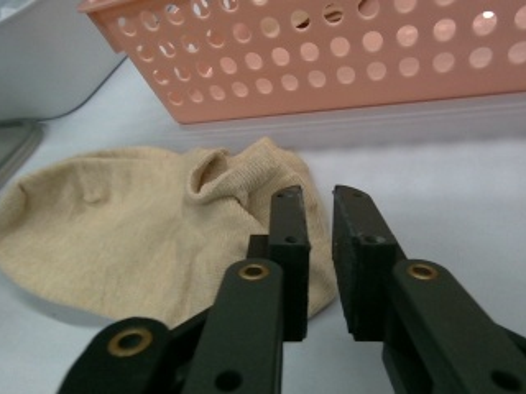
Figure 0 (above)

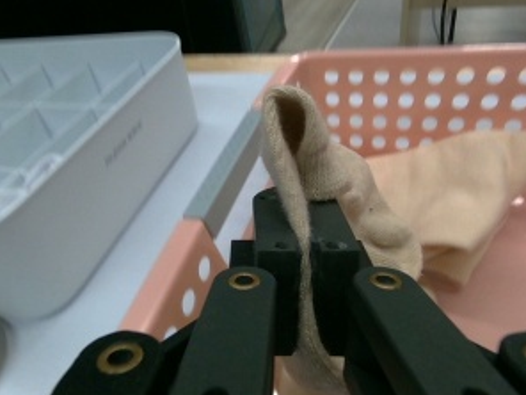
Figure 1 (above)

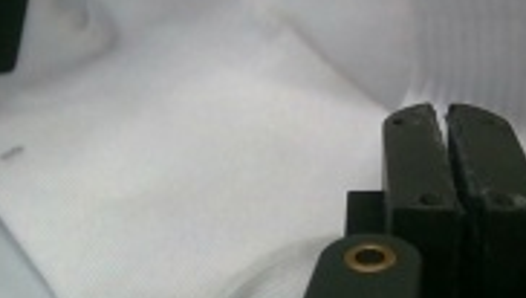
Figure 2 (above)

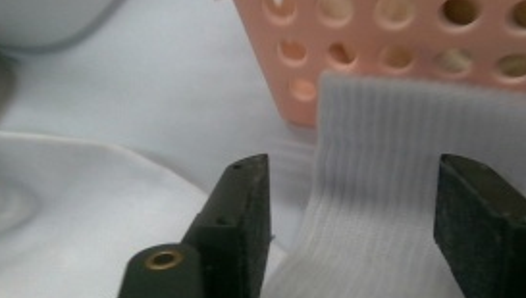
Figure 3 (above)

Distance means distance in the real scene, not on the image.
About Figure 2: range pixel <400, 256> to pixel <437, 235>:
0.008 m
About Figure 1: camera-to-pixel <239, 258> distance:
0.092 m
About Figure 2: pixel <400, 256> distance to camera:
0.070 m
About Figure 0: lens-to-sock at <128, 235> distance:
0.162 m
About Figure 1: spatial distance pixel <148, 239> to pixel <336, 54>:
0.172 m
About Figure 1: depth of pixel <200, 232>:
0.148 m
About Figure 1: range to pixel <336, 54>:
0.233 m
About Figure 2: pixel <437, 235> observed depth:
0.075 m
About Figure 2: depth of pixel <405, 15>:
0.168 m
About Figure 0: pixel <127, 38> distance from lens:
0.193 m
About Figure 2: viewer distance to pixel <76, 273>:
0.132 m
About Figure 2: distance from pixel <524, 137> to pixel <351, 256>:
0.064 m
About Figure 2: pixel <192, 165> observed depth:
0.147 m
